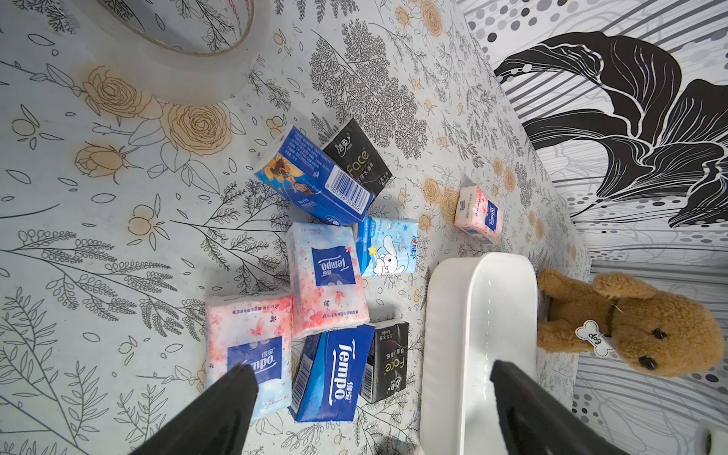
> In the direction the gripper is pointing, how far off is the dark blue packet, in centimetres?
Along where the gripper points, the separation between its tips and the dark blue packet is 7.0 centimeters.
> The dark blue packet sideways from the fingers: how far, in centimetres?
The lateral offset of the dark blue packet from the gripper fingertips is 2.6 centimeters left.
